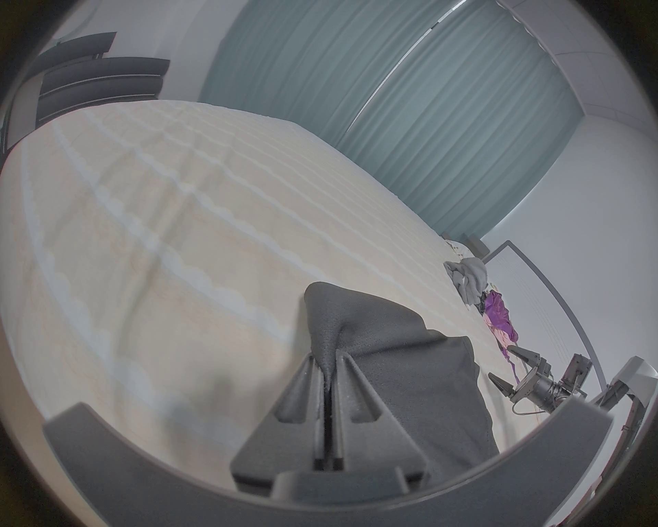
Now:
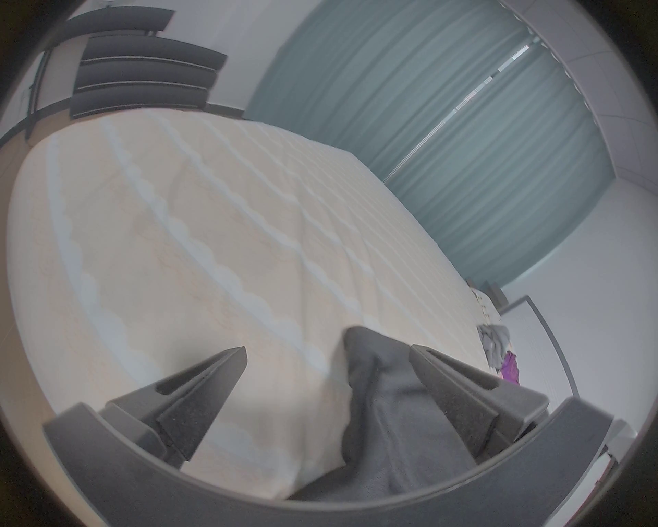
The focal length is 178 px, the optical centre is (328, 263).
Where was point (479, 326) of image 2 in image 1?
[447, 263]
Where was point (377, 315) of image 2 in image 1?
[208, 185]
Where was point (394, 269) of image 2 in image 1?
[279, 174]
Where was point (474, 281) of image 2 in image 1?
[450, 235]
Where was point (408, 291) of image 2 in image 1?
[292, 189]
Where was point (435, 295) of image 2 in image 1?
[357, 212]
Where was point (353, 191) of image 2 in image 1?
[263, 133]
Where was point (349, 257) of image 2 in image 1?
[201, 153]
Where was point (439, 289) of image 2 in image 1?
[372, 213]
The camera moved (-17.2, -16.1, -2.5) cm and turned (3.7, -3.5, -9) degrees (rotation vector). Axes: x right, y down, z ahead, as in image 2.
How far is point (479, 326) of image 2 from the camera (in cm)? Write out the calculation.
Same point in image 1: (447, 263)
Lens distortion: too large to triangulate
Depth: about 61.2 cm
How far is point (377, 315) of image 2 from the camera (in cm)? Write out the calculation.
Same point in image 1: (208, 185)
Lens distortion: too large to triangulate
Depth: about 20.9 cm
